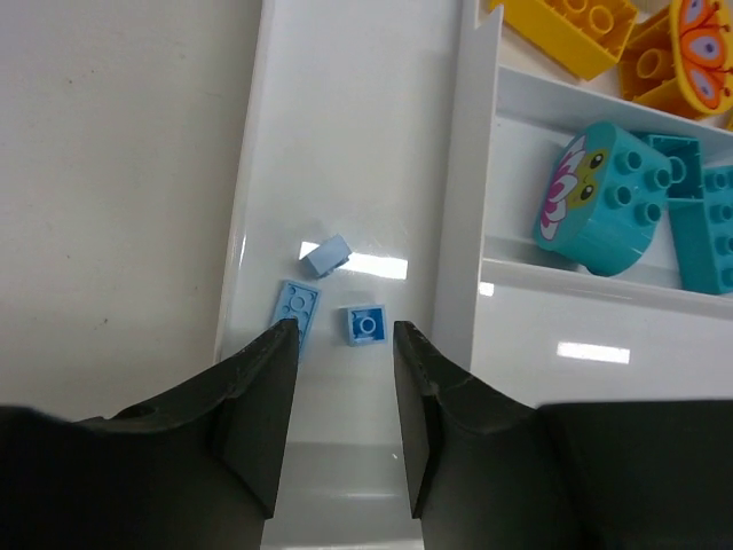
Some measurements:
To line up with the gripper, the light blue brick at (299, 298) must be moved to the right in this image.
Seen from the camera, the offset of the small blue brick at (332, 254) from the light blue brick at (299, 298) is 0.014m to the right, 0.017m up and 0.009m back.
